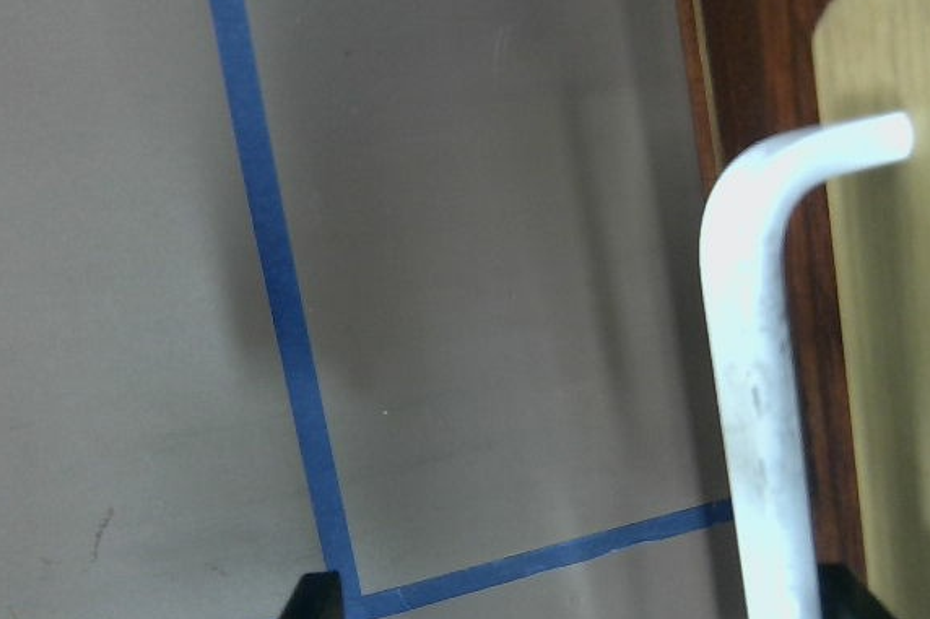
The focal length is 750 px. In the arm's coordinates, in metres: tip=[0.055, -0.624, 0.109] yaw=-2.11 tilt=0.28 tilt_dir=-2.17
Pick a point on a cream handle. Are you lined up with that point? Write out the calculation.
Cream handle: at (751, 345)
Spot straight below the gripper: (457, 439)
Offset right in the picture ≈ 0.026 m
Offset up in the picture ≈ 0.054 m
Picture right, in the arm's axes = (cos(yaw), sin(yaw)) = (cos(-2.11), sin(-2.11)) = (-0.513, -0.858)
Picture up, in the arm's axes = (-sin(yaw), cos(yaw)) = (0.858, -0.513)
Move = offset right * picture right + offset up * picture up = 0.026 * (-0.513, -0.858) + 0.054 * (0.858, -0.513) = (0.033, -0.050) m
Goal = tip + move = (0.055, -0.624) + (0.033, -0.050) = (0.088, -0.674) m
Length of the move = sqrt(0.033^2 + (-0.050)^2) = 0.060 m
Lined up (within 0.02 m)? 0.060 >= 0.02, so no
